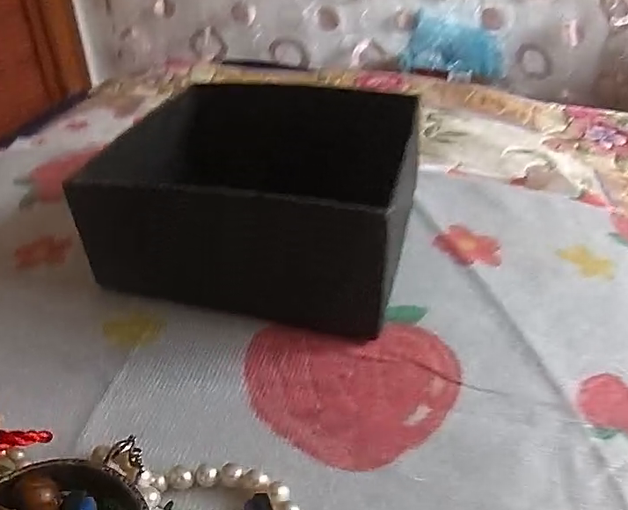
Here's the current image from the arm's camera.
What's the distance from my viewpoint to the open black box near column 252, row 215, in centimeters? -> 18.4 cm.
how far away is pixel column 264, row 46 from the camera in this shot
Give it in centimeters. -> Depth: 205.8 cm.
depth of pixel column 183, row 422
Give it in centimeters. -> Somewhere near 17.1 cm.
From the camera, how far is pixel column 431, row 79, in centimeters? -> It's roughly 134.8 cm from the lens.
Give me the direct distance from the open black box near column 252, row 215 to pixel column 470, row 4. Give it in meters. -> ~1.988 m
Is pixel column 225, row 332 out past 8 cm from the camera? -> Yes.
